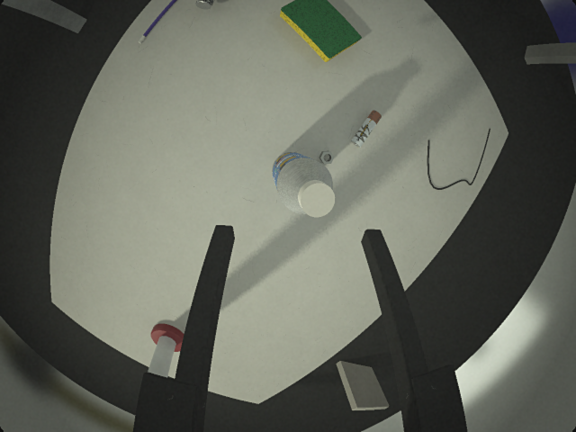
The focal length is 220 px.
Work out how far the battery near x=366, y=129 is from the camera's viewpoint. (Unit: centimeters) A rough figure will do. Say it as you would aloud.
thirty-one centimetres

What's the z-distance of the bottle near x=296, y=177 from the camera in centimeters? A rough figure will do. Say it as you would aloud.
twenty-one centimetres

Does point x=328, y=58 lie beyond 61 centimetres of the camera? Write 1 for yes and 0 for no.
0

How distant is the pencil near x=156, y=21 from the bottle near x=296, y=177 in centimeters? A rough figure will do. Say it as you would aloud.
thirty-five centimetres

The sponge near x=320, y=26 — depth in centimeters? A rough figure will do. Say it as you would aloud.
twenty-four centimetres

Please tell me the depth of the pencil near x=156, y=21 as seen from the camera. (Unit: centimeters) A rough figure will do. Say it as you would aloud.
twenty-one centimetres

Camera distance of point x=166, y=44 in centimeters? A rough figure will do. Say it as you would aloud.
twenty-four centimetres

